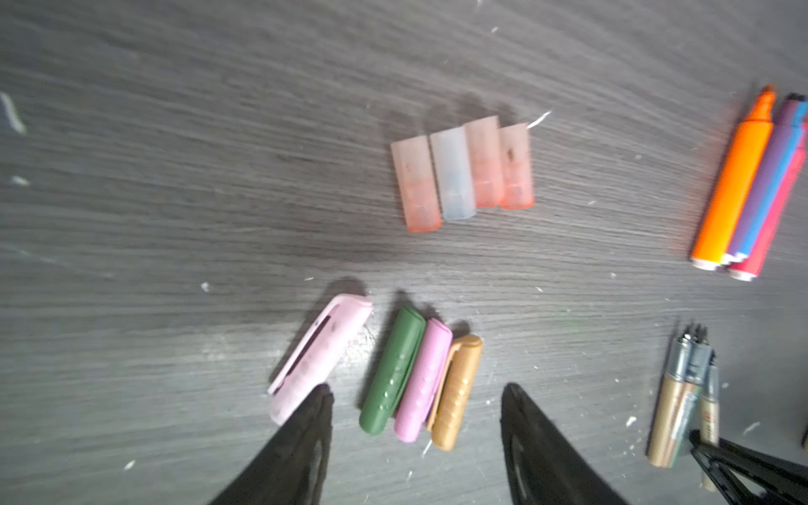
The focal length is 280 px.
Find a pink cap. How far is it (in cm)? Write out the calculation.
Position in the image: (427, 369)
Edge pixels: (403, 441), (443, 324)
Apparent span = sqrt((443 - 403)^2 + (441 - 324)^2) = 124 px
True span ≈ 5.9 cm
Depth = focal length * true span / apparent span = 280 * 5.9 / 124 = 13.3 cm
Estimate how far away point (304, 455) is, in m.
0.073
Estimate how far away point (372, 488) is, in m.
0.154
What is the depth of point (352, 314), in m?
0.123
